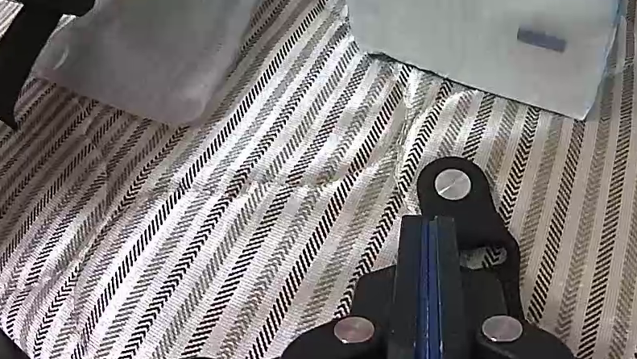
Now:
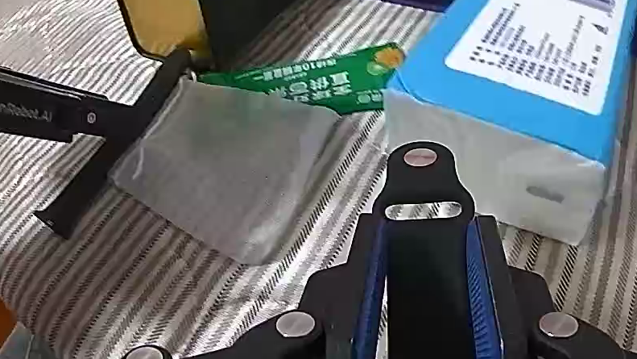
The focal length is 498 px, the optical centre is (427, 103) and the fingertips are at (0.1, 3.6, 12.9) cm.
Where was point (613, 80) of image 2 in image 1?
out of view
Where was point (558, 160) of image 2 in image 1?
out of view
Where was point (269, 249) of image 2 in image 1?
[204, 104]
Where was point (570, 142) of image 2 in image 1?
out of view
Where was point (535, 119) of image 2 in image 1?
out of view
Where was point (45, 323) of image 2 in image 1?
out of view
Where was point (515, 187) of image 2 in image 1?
[504, 33]
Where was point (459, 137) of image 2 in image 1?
out of view
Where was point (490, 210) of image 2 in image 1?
[471, 77]
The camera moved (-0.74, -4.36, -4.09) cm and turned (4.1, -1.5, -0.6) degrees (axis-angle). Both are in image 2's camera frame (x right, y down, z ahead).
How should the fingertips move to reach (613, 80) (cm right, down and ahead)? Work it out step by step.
Same point in image 1: out of view, so can't triangulate
Estimated depth ≈ 19.5 cm
Right of the camera ≈ 7.7 cm
Down from the camera ≈ -0.9 cm
From the fingertips = (right, down, depth) - fingertips = (7.7, -0.9, 19.5) - (0.1, 3.6, 12.9) = (7.6, -4.5, 6.6) cm
Between the fingers? no
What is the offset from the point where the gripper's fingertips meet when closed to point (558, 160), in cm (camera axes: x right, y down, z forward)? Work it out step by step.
Same point in image 1: out of view, so can't triangulate
Estimated depth ≈ 17.3 cm
Right of the camera ≈ 4.7 cm
Down from the camera ≈ 2.1 cm
From the fingertips = (right, down, depth) - fingertips = (4.7, 2.1, 17.3) - (0.1, 3.6, 12.9) = (4.6, -1.5, 4.4) cm
Between the fingers? no
